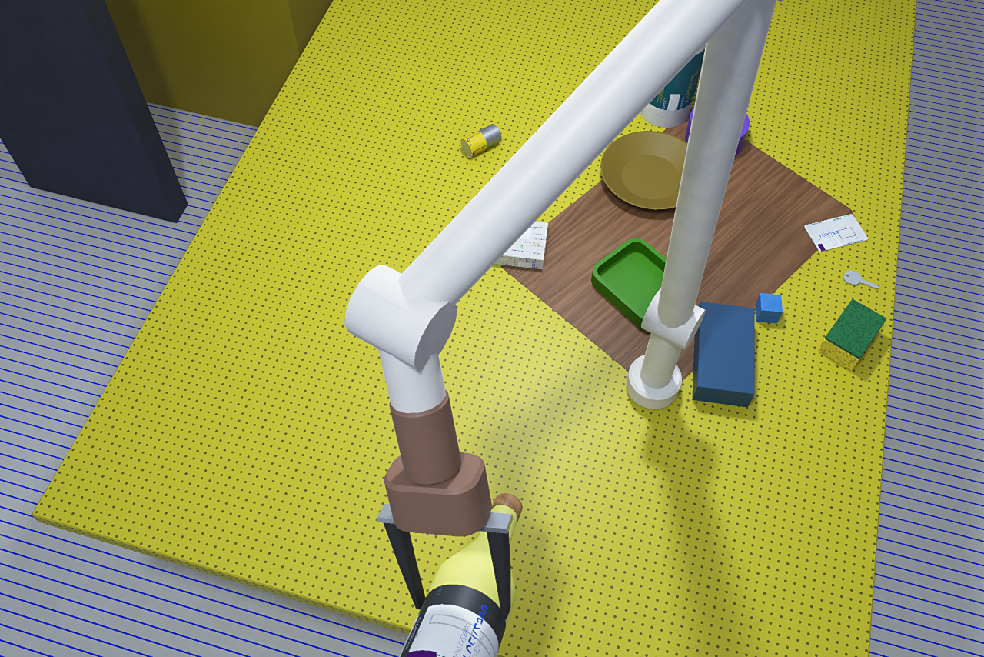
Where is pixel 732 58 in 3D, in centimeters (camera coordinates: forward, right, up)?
(70.6, 18.1, 20.4)

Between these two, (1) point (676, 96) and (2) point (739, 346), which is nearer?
(2) point (739, 346)

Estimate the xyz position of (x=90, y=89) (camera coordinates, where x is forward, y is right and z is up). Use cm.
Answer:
(199.3, -85.5, 50.8)

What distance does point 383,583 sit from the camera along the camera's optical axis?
3.863 ft

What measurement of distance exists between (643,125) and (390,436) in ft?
2.343

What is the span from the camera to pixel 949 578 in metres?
1.873

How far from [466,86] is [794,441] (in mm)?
829

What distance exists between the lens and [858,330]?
4.393ft

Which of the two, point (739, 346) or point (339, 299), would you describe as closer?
point (739, 346)

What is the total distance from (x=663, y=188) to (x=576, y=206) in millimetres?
148

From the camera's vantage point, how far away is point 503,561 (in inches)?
30.40

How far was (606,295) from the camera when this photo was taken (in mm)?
1405

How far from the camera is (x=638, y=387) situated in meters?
1.290

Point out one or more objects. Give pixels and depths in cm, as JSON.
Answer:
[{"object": "card", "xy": [836, 232], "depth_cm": 148.2}, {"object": "box", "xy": [724, 355], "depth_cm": 131.3}]

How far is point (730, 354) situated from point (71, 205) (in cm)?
179.1

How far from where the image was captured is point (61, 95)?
6.684 feet

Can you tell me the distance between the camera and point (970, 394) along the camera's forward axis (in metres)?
2.100

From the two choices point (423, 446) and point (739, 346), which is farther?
point (739, 346)
